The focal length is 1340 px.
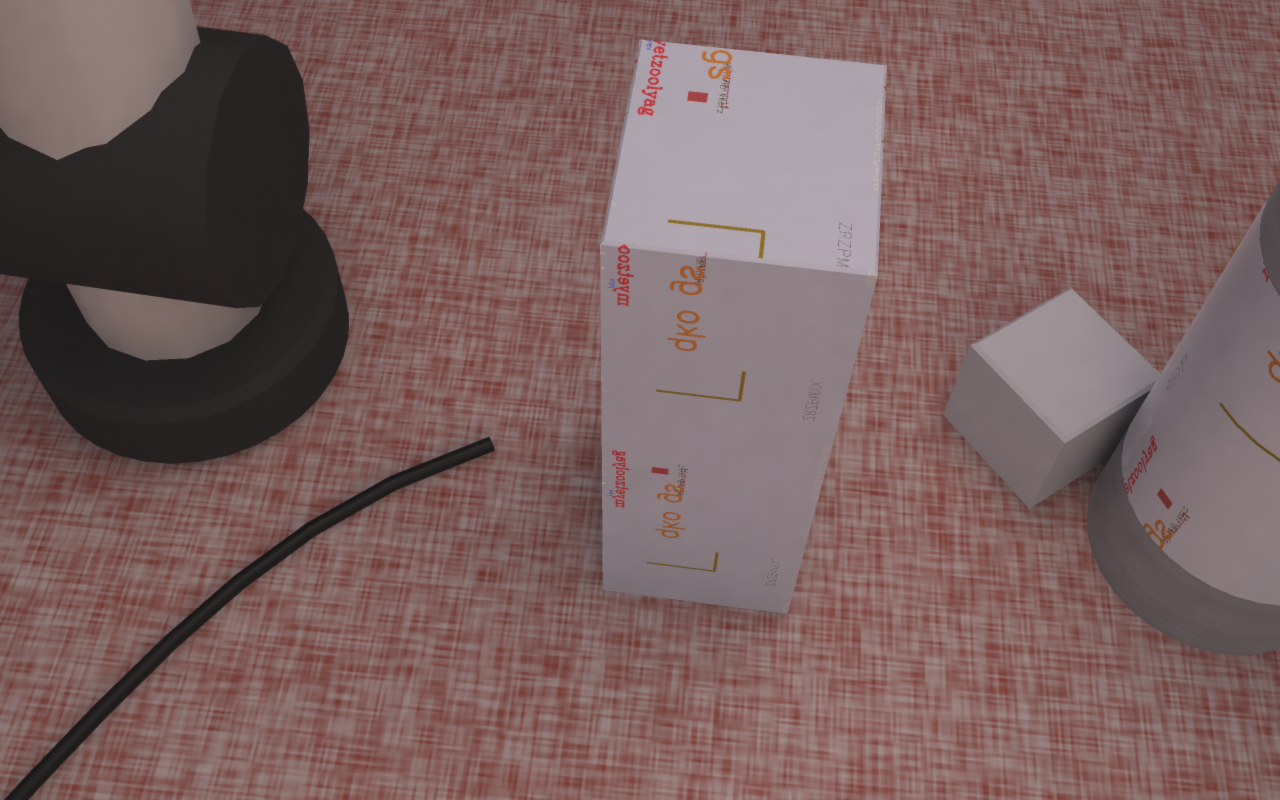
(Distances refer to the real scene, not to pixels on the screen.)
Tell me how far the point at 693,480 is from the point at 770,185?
10.7 centimetres

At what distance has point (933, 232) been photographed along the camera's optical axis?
1.841 feet

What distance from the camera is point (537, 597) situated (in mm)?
466

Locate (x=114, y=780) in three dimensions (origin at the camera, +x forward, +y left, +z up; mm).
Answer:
(428, 168, -121)

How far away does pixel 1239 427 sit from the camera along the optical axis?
379mm

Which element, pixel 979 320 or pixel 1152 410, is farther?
pixel 979 320

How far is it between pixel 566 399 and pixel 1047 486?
0.588 feet

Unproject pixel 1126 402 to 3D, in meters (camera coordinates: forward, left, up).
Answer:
(0.458, -0.166, -0.001)

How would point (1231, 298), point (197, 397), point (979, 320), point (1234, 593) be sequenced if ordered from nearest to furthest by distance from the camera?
1. point (1231, 298)
2. point (1234, 593)
3. point (197, 397)
4. point (979, 320)

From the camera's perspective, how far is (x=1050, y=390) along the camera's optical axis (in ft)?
1.51

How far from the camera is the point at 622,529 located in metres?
0.43

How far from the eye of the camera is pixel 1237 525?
1.318 feet

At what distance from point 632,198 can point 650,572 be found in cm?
16.9

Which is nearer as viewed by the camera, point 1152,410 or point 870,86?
point 870,86

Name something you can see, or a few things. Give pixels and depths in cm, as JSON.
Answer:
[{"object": "box", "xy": [731, 313], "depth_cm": 32.7}]

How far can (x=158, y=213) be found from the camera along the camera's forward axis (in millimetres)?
396

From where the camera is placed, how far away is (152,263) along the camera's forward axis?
0.41 meters

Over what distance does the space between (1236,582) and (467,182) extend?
13.24 inches
